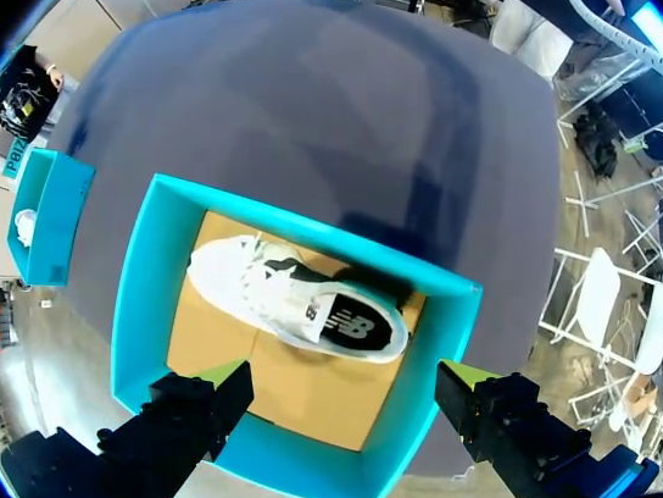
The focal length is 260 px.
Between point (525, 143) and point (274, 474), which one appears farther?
point (525, 143)

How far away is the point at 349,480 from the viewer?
23.7 centimetres

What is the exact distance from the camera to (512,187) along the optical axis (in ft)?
1.196

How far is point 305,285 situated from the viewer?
0.259 m

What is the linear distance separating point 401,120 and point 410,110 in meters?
0.030

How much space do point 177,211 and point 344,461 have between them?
422 millimetres

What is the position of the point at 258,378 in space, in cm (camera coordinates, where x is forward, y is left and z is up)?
(33.7, 11.0, -19.0)

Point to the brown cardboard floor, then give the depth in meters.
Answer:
(311,396), 0.332 meters

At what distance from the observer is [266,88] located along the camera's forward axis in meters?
0.404

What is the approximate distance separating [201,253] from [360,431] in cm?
34.4

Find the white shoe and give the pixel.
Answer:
[288,298]

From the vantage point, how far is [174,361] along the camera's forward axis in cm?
34.3

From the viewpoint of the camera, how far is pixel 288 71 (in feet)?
1.339

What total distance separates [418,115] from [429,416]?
0.441 m

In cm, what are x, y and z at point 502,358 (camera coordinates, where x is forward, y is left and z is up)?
(32.9, -28.2, -17.7)

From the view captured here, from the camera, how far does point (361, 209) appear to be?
36.8cm

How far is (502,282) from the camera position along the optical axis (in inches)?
13.61

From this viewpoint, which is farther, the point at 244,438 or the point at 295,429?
the point at 295,429

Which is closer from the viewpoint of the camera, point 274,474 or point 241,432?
point 274,474
